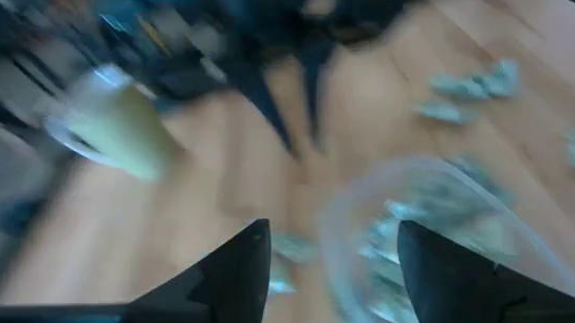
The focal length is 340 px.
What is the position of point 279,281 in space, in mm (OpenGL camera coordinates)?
(-6, -90, -253)

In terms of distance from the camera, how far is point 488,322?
5.9 cm

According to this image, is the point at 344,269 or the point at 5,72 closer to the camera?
the point at 344,269

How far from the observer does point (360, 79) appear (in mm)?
407

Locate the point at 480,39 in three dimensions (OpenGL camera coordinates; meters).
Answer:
(0.207, 0.131, -0.360)

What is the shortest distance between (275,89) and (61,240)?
0.341 meters

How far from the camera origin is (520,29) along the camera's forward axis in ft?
1.126

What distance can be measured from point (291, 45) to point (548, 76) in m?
0.224

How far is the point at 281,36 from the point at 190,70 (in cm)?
6.7

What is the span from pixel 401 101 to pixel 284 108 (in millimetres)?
148

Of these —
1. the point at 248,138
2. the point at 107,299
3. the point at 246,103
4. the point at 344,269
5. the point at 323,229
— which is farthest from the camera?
the point at 246,103

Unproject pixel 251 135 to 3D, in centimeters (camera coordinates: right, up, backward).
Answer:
(-4.4, 3.1, -42.6)

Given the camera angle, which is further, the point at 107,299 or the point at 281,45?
the point at 107,299

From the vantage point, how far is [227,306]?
0.064 m

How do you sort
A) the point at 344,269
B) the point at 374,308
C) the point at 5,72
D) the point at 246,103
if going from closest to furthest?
the point at 374,308
the point at 344,269
the point at 246,103
the point at 5,72

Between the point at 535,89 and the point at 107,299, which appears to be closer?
the point at 535,89

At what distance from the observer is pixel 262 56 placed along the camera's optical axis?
0.247 meters

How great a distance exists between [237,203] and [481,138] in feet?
0.753

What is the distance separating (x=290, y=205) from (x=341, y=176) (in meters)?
0.054

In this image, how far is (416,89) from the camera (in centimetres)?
34.9

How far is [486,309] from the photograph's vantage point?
60 millimetres

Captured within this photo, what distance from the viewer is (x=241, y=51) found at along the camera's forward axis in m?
0.241

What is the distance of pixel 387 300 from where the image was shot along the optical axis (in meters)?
0.199
